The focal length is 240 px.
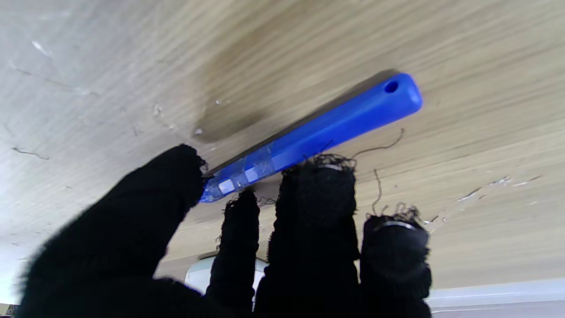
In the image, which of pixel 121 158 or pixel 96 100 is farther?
pixel 121 158

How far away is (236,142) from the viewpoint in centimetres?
10.7

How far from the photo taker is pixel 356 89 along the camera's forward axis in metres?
0.084

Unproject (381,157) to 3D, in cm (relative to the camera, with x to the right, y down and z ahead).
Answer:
(5.0, -0.5, 11.5)

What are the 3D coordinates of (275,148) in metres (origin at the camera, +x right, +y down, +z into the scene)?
(-0.001, -0.008, 0.099)

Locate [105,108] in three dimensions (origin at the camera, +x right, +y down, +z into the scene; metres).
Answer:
(-0.066, -0.023, 0.092)

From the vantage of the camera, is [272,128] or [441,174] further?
[441,174]

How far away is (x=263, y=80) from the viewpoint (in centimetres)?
8.1

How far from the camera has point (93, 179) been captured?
0.134m

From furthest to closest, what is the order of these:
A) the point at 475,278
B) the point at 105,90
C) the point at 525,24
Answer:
the point at 475,278, the point at 105,90, the point at 525,24

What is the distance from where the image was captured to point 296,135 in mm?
94

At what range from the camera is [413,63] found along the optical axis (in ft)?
0.248

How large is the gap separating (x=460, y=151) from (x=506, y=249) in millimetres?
210

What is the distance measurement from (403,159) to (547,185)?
0.095 meters

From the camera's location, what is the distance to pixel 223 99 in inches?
3.47

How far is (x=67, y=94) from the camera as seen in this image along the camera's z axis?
0.087 meters

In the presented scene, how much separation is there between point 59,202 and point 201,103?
14.2cm

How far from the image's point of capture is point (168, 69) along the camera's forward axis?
0.079m

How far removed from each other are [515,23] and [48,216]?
274 mm

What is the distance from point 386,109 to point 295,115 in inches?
1.27

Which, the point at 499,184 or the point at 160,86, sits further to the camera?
the point at 499,184

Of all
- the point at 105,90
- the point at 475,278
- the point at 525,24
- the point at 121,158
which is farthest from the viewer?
the point at 475,278
